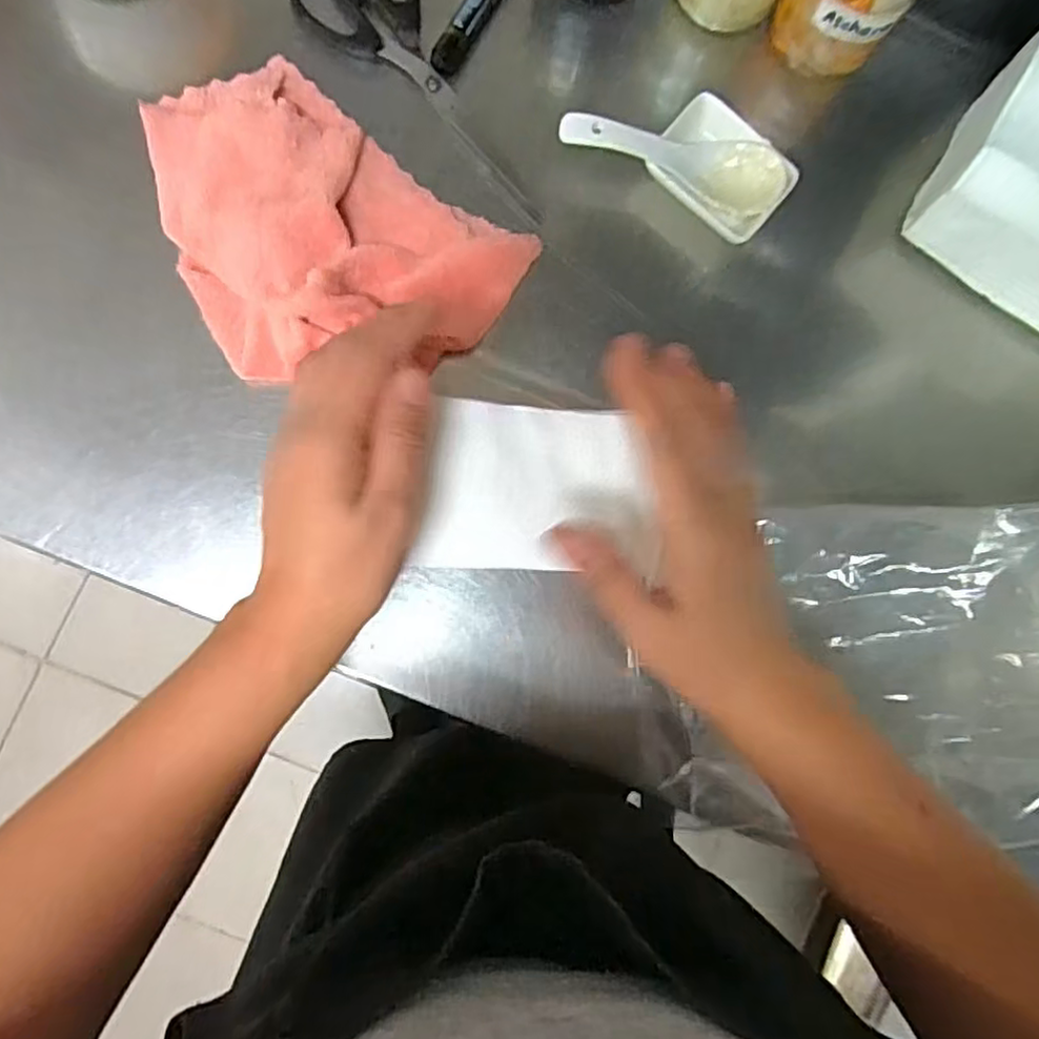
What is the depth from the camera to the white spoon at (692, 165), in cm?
40.3
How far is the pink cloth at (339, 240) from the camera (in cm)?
38.2
